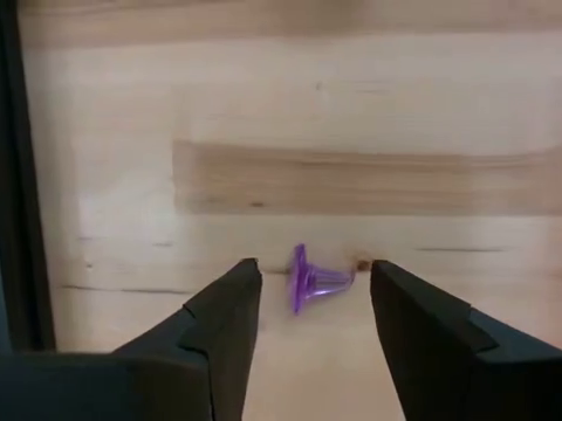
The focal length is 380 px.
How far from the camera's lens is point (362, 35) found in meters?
0.115

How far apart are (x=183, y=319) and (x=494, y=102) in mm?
110

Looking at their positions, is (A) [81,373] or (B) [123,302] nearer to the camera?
(A) [81,373]

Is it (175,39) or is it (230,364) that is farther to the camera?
(175,39)

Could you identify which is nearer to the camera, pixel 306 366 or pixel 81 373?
pixel 81 373

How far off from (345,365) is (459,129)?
0.289 feet

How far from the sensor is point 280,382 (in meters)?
0.136

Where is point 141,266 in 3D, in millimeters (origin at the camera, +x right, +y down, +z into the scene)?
(-49, 19, 133)

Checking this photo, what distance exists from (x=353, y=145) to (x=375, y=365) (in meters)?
0.077

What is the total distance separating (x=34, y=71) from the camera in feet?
0.408

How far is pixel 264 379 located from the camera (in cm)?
13.6

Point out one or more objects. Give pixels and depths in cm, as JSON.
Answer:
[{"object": "purple trinket", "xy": [316, 282], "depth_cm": 12.9}, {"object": "wooden table", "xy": [401, 117], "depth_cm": 11.8}]

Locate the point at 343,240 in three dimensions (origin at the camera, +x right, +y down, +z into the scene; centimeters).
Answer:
(2.1, 1.0, 12.6)

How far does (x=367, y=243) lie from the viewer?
0.125 meters

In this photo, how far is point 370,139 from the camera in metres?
0.120

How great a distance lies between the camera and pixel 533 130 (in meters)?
0.116

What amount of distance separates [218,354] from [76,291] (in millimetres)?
98

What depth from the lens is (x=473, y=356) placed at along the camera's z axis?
5.8cm
